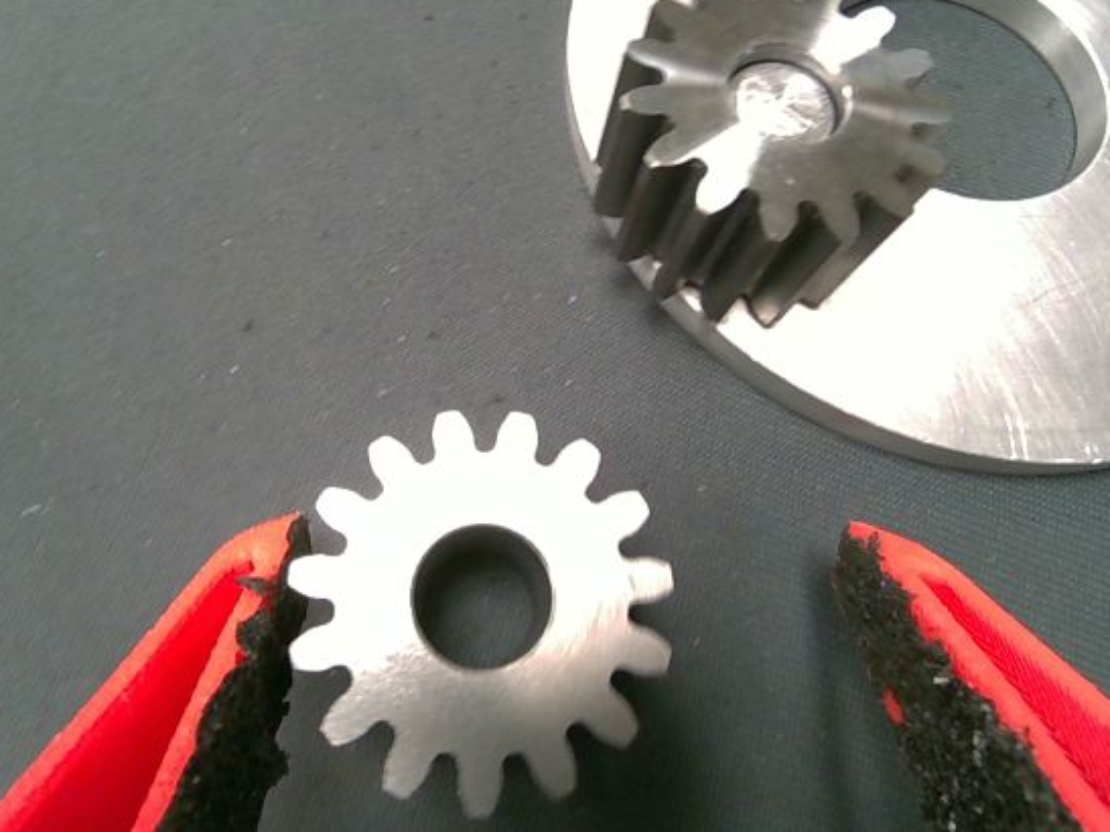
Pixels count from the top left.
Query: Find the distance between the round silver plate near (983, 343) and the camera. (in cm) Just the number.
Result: 12.2
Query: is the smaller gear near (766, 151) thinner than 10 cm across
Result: yep
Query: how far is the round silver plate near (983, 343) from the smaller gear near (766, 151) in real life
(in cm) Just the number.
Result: 5.4
